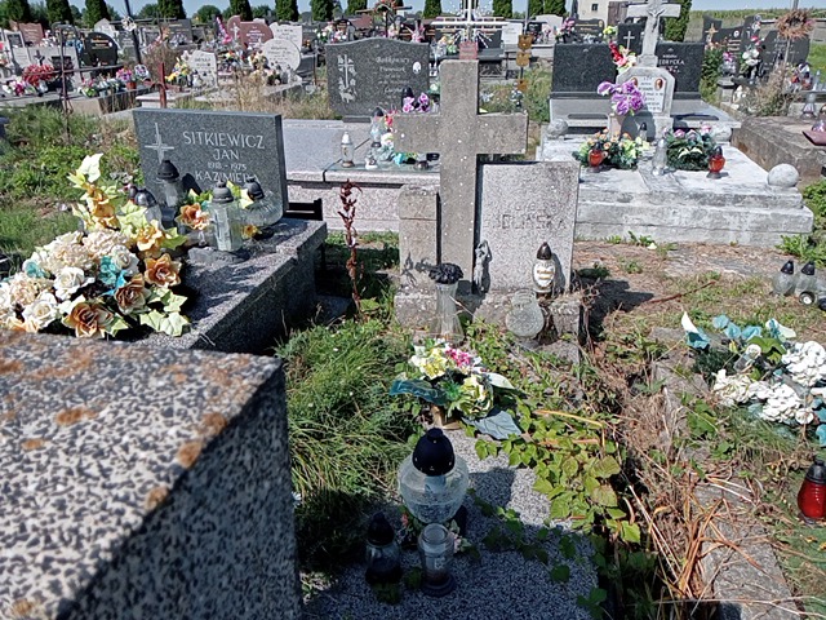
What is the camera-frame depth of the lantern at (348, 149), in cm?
509.1
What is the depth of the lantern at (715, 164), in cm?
532.3
